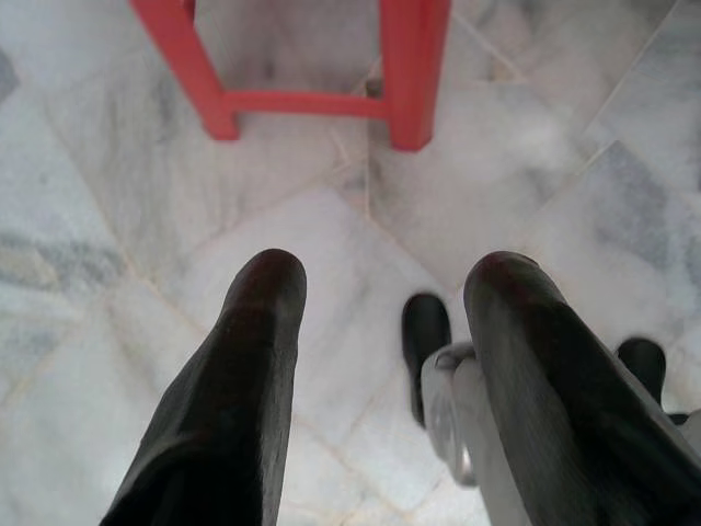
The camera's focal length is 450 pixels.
1. Looking at this photo, what's the depth of the point at x=348, y=502, in cm? Use a full sentence.
The camera depth at the point at x=348, y=502 is 65.4 centimeters.
2. How far would I have to move to get from the floor near x=131, y=253 to the point at x=379, y=400 in a straight line, in cm? Use a full sentence.
Going straight from the floor near x=131, y=253 to the point at x=379, y=400 covers 43.8 centimeters.
3. In this image, which is closer: the point at x=598, y=82 or the point at x=261, y=379? Use a full sentence.
Of the two, the point at x=598, y=82 and the point at x=261, y=379, the one nearest the camera is the point at x=261, y=379.
4. The point at x=32, y=106 is how far from the camera, in cm? Use a full sentence.
Along the camera's viewing axis, the point at x=32, y=106 is 69.9 centimeters out.
5. Say the depth of the floor near x=131, y=253. Use cm. Use a full sentence.
The range from the camera to the floor near x=131, y=253 is 68.4 centimeters.
6. What's the distance from my viewpoint to the point at x=297, y=199, in cm? Use a full sentence.
Seen from the camera, the point at x=297, y=199 lies at a depth of 67.6 centimeters.
7. Estimate how far the point at x=261, y=379 lies from the point at x=578, y=170 in the physical scene. Use cm. Use a full sentence.
Measured point to point, the point at x=578, y=170 and the point at x=261, y=379 are 71.3 centimeters apart.
